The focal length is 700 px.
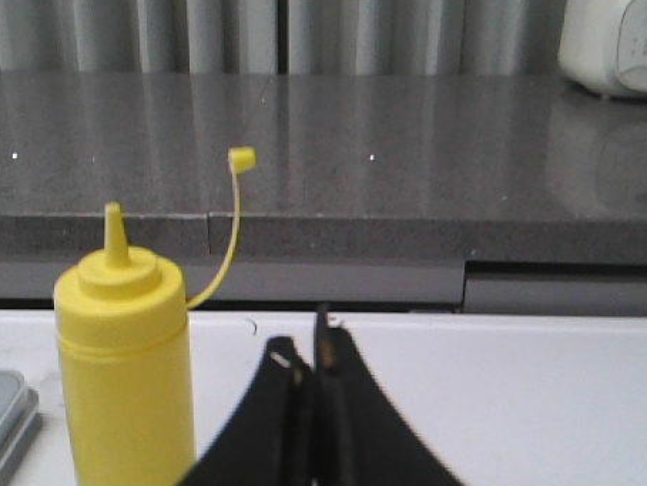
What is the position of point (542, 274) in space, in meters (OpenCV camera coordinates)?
(0.196, 0.027, 0.643)

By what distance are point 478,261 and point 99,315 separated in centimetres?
41.4

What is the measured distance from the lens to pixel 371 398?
0.301 ft

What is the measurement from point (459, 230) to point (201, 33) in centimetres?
72.5

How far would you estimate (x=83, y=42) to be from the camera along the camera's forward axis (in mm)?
1150

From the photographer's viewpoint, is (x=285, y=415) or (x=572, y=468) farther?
(x=572, y=468)

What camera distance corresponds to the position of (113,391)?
12.98 inches

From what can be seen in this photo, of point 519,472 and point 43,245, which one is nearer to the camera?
point 519,472

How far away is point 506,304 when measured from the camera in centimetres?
65.2

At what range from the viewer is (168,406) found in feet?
1.14

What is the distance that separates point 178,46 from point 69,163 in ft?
1.74

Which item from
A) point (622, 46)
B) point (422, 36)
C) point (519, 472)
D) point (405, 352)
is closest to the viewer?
point (519, 472)

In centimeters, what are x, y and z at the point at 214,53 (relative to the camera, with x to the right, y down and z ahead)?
(-18.7, -32.5, 117.9)

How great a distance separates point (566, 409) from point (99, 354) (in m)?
0.35

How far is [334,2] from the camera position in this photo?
1.16 meters

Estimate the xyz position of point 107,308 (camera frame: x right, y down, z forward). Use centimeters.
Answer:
(-9.8, 3.0, 32.0)

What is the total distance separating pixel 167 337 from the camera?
33.5 cm

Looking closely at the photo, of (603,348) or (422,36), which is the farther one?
(422,36)

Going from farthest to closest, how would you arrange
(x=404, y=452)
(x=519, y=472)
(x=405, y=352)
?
1. (x=405, y=352)
2. (x=519, y=472)
3. (x=404, y=452)

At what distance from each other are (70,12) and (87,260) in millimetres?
961

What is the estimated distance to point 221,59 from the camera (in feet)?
3.91

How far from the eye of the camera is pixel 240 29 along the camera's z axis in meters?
1.18

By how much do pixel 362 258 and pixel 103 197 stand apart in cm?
24.5
